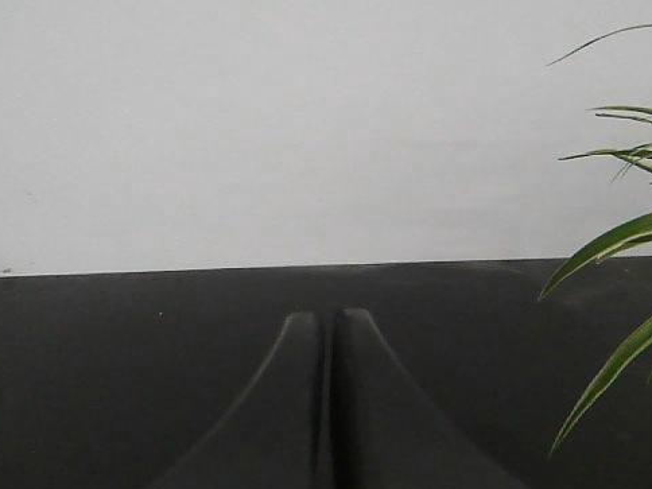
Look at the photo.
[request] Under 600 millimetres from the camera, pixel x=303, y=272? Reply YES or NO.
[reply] NO
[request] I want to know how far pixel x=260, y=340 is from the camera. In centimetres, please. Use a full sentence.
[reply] Relative to the camera, pixel x=260, y=340 sits at a depth of 71.2 centimetres.
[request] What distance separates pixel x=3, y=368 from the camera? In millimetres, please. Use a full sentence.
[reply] Pixel x=3, y=368 sits 666 millimetres from the camera.
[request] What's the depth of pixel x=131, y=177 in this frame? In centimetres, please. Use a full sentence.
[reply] Pixel x=131, y=177 lies at roughly 84.9 centimetres from the camera.
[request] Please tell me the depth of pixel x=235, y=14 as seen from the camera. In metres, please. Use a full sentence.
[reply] The distance between the lens and pixel x=235, y=14 is 0.785 metres.
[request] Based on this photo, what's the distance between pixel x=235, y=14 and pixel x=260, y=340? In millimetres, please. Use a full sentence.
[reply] Measured point to point, pixel x=235, y=14 and pixel x=260, y=340 are 387 millimetres apart.
